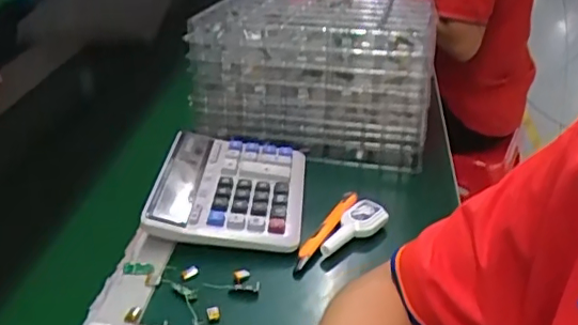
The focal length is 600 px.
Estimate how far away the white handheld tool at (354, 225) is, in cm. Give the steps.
Edge pixels: (322, 258), (384, 208)
Real span across the view ≈ 8.4 cm
Apparent span = √((384 - 322)² + (258 - 208)²) = 80 px
Depth = focal length × real span / apparent span = 600 × 8.4 / 80 = 63.0 cm
